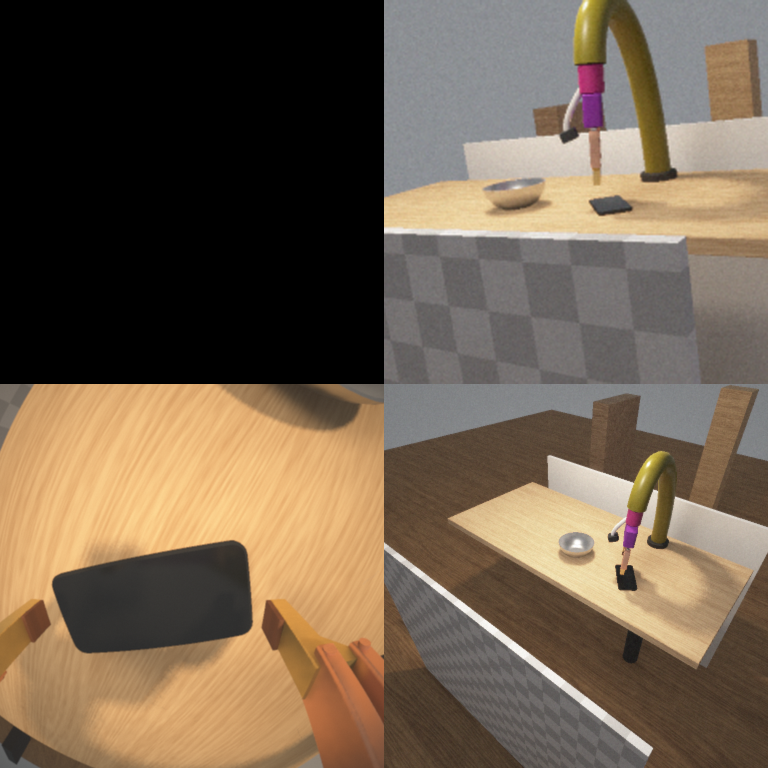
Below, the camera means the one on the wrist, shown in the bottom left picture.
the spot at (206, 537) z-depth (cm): 13
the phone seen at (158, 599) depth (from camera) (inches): 5
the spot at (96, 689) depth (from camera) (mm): 173
